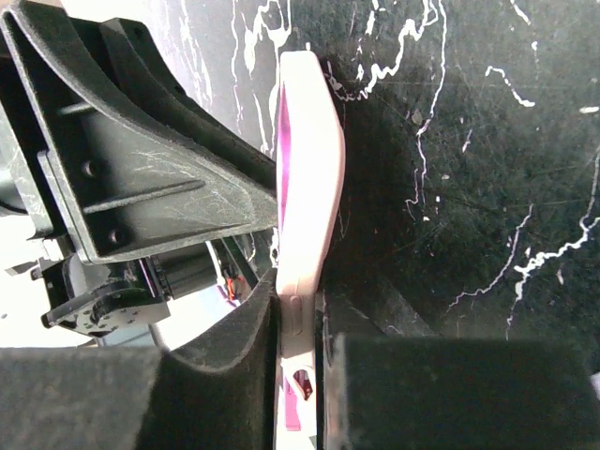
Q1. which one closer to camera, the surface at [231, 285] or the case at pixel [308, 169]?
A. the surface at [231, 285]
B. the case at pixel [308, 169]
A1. B

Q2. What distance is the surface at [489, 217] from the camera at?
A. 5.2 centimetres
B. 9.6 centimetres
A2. B

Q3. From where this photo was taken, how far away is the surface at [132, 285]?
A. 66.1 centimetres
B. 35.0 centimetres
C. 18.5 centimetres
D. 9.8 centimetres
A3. B

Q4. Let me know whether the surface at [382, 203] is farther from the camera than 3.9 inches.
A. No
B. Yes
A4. B

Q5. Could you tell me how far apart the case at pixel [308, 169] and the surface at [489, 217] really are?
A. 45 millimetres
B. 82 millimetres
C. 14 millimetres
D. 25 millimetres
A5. A

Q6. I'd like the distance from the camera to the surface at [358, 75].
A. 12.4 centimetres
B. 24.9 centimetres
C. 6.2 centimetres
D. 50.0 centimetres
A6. A

